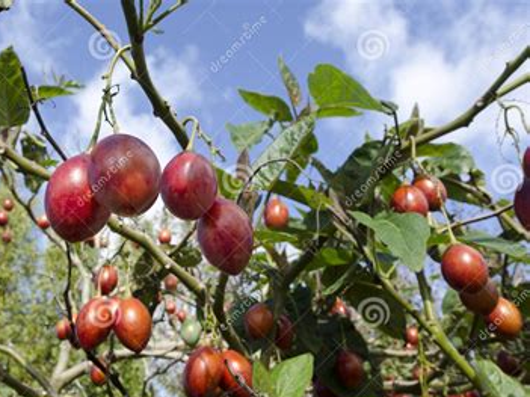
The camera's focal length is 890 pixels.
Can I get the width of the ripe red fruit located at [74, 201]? Just about 1.6 inches.
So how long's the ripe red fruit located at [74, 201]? 2.6 inches or so.
